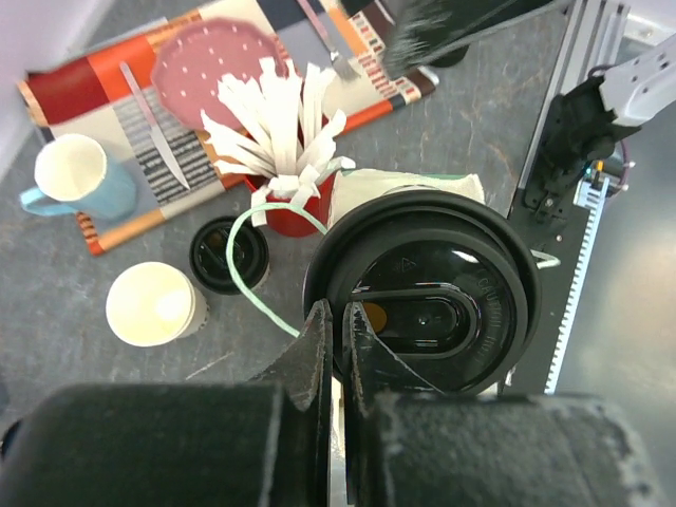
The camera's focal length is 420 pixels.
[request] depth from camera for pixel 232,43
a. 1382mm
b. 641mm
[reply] b. 641mm
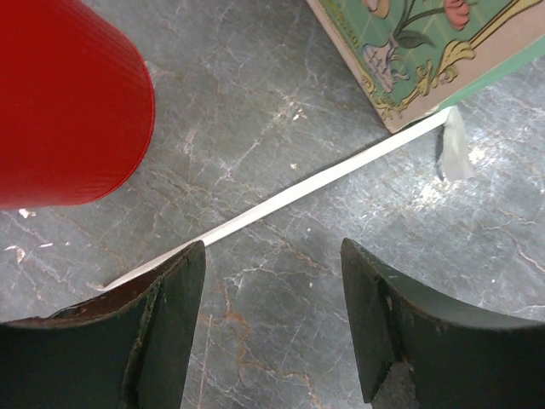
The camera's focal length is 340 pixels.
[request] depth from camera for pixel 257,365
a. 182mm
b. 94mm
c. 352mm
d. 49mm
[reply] a. 182mm
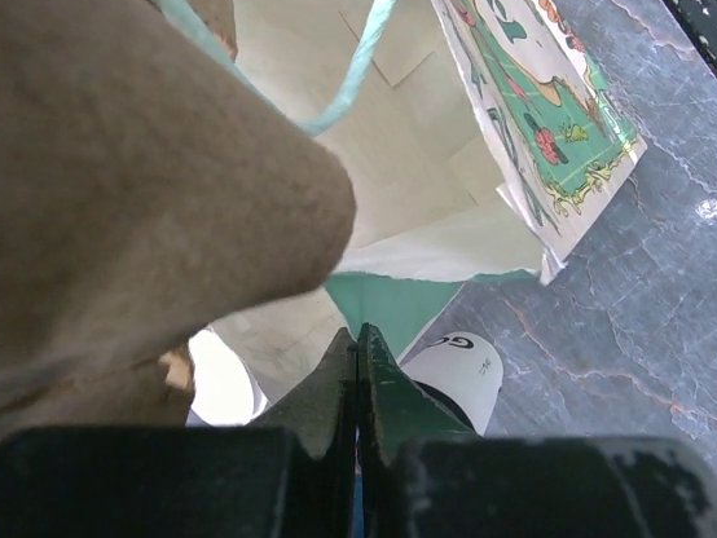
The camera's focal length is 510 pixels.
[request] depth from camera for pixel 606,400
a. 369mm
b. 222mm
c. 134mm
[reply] a. 369mm
